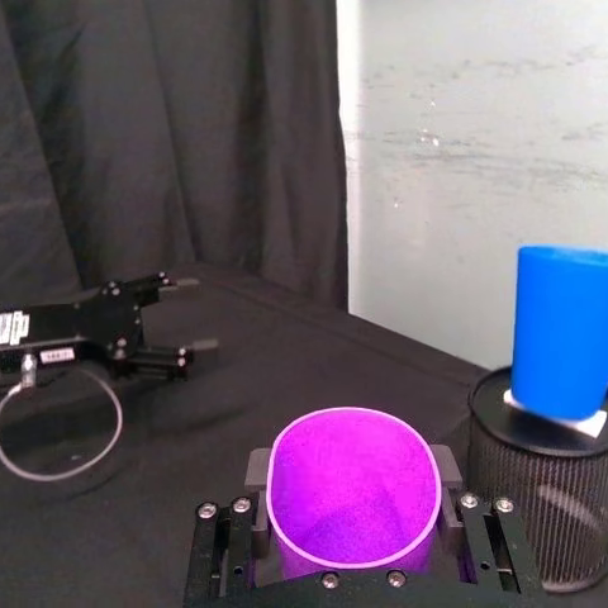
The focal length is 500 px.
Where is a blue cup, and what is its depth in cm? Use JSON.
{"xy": [580, 297], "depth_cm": 22.9}
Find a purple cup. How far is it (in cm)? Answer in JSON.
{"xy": [355, 480], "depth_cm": 16.9}
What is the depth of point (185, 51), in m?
0.757
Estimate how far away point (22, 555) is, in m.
0.318
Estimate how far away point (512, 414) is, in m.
0.271
